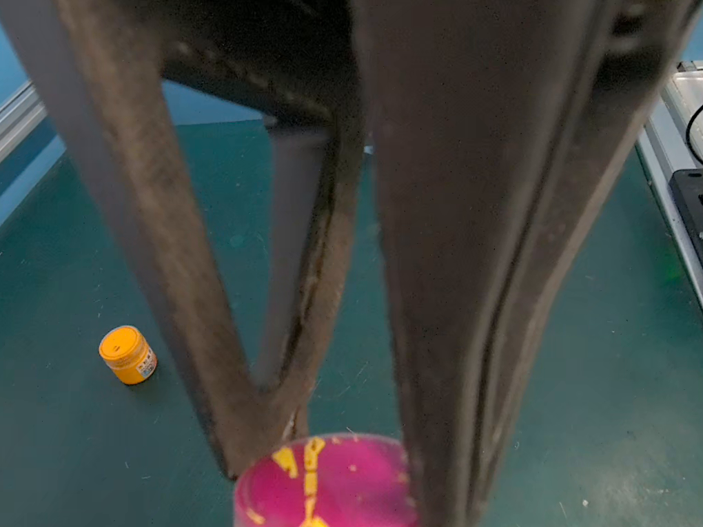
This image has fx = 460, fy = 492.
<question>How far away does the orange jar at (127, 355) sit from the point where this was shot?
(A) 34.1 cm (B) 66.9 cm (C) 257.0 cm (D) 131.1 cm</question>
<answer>(A) 34.1 cm</answer>
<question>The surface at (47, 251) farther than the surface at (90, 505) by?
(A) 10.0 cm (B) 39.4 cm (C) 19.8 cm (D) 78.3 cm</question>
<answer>(C) 19.8 cm</answer>
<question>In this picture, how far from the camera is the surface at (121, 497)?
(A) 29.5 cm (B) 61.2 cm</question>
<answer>(A) 29.5 cm</answer>
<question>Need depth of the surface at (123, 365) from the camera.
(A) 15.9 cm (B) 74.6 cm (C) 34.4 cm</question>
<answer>(C) 34.4 cm</answer>
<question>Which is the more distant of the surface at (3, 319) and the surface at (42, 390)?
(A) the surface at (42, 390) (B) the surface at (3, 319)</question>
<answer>(B) the surface at (3, 319)</answer>
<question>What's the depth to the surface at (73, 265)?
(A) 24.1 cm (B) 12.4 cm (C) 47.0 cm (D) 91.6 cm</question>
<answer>(C) 47.0 cm</answer>
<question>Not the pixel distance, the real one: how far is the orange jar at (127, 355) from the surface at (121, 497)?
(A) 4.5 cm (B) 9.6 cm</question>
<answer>(B) 9.6 cm</answer>
